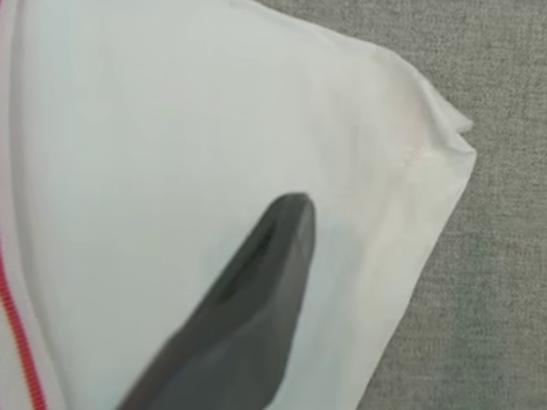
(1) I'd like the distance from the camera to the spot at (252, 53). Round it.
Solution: about 17 centimeters
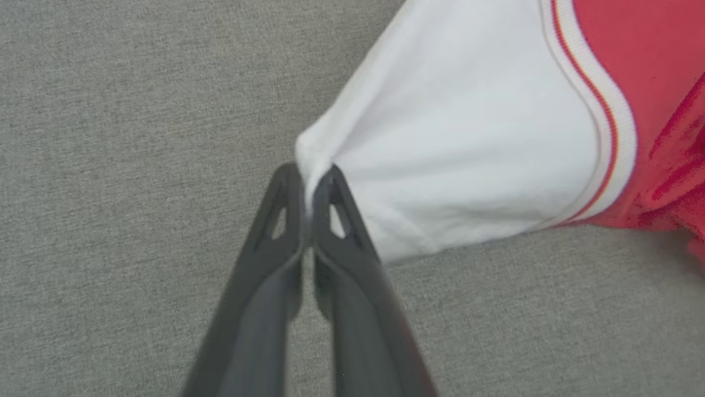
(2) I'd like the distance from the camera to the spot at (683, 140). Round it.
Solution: about 20 centimeters
